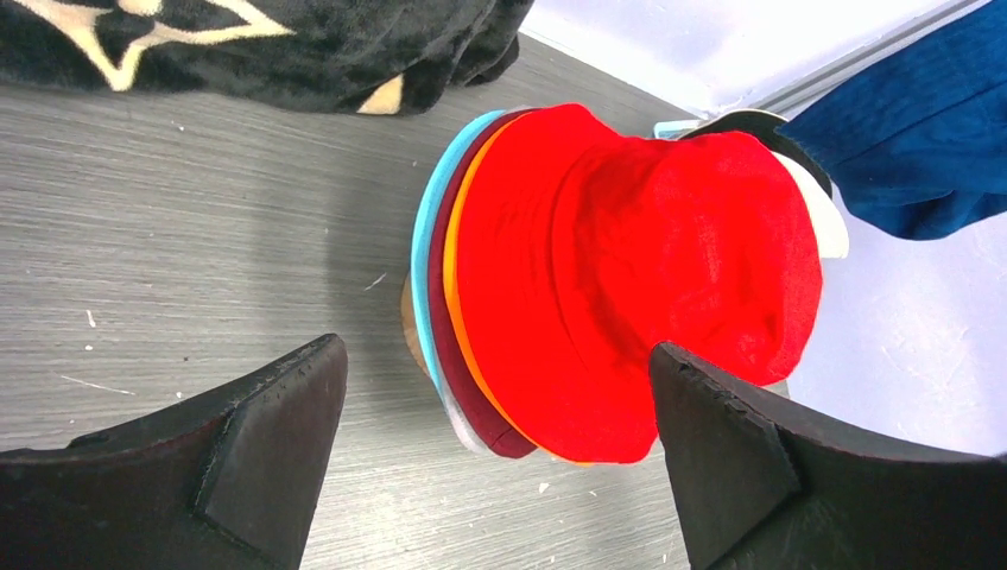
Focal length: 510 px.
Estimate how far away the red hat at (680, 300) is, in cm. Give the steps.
Physical span ≈ 19.6 cm
Edge pixels: (457, 262), (813, 323)
Span in pixels = √((813 - 457)² + (323 - 262)²) = 361 px
Distance = focal length · physical span / span in pixels = 510 · 19.6 / 361 = 27.7 cm
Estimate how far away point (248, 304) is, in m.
0.36
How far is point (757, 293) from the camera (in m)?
0.26
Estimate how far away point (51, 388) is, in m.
0.29
